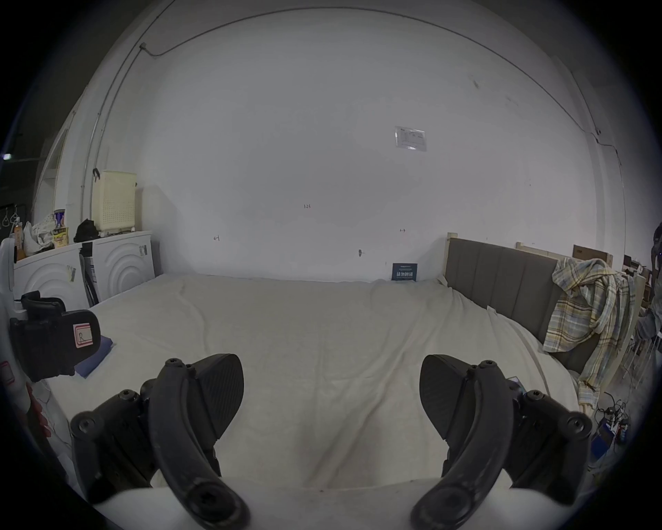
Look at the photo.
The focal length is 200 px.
[INFO] point (x=222, y=196) range from camera: 1162 millimetres
[INFO] distance camera to point (x=411, y=211): 1170 millimetres
[INFO] distance from camera to point (x=398, y=244): 1215 millimetres
[INFO] point (x=390, y=325) compared to point (x=369, y=400), nearer: point (x=369, y=400)
[INFO] point (x=340, y=204) depth estimate: 1171 millimetres
[INFO] camera depth of point (x=370, y=202): 1166 millimetres
